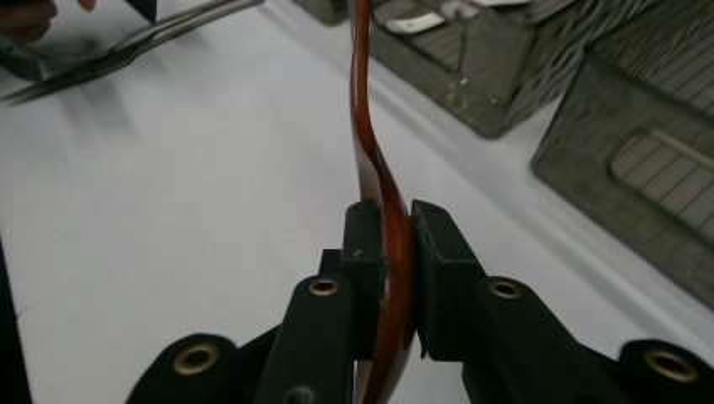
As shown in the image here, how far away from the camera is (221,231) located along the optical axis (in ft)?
0.686

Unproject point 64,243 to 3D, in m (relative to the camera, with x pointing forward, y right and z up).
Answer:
(0.214, -0.172, -0.024)

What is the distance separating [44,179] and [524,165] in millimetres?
310

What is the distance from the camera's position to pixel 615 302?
16.8cm

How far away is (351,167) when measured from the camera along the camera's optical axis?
0.743 feet

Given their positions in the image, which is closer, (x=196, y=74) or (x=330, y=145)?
(x=330, y=145)

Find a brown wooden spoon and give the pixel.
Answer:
[364, 110]

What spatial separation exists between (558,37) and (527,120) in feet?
0.192

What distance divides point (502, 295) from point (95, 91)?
344 millimetres

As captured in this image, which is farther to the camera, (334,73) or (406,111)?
(334,73)

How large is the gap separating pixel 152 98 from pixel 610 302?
32.4 centimetres

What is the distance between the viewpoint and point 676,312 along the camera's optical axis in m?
0.163

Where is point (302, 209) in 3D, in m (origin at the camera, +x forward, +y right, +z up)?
(0.213, -0.031, -0.004)

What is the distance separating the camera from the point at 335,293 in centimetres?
6.7

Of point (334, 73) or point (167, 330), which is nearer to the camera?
point (167, 330)

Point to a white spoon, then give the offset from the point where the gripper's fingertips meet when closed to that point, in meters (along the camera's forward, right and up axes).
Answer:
(421, 21), offset (0.183, 0.044, 0.153)

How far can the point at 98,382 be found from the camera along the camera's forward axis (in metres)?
0.168

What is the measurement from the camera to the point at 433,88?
0.792ft

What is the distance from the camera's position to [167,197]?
0.226 meters
